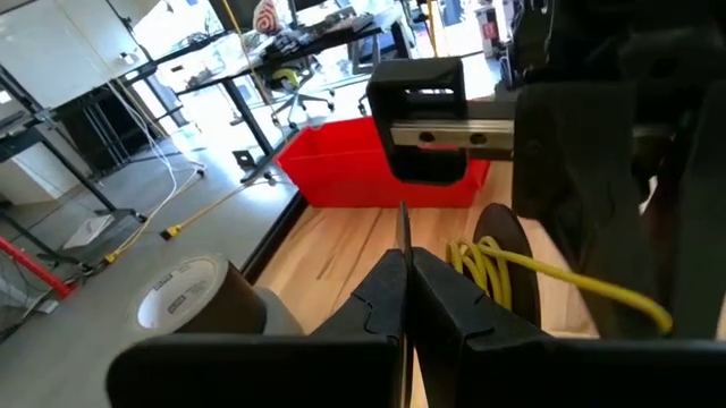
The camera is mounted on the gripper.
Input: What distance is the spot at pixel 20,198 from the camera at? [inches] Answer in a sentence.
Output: The estimated depth of the spot at pixel 20,198 from the camera is 144.3 inches.
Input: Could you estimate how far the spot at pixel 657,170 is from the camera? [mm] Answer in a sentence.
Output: The camera sees the spot at pixel 657,170 at a depth of 113 millimetres.
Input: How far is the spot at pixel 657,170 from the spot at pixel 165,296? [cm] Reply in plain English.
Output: Straight-line distance, the spot at pixel 657,170 to the spot at pixel 165,296: 39.0 centimetres.
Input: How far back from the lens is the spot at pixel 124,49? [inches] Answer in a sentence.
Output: Relative to the camera, the spot at pixel 124,49 sits at a depth of 135.2 inches.
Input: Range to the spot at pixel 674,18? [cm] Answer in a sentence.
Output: The spot at pixel 674,18 appears at a camera distance of 10.2 centimetres.
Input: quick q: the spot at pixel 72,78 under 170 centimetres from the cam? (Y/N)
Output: N.
